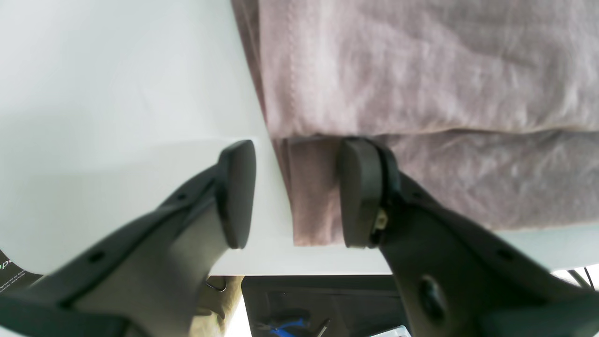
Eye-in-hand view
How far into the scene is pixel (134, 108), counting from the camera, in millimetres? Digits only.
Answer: 145
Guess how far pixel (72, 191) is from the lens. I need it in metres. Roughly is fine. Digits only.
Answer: 0.18
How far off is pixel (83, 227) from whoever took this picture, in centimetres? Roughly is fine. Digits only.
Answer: 20
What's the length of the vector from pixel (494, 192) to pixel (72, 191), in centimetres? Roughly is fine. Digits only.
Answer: 27
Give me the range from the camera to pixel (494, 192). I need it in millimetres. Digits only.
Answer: 125
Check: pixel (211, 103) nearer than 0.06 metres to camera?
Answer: Nope.
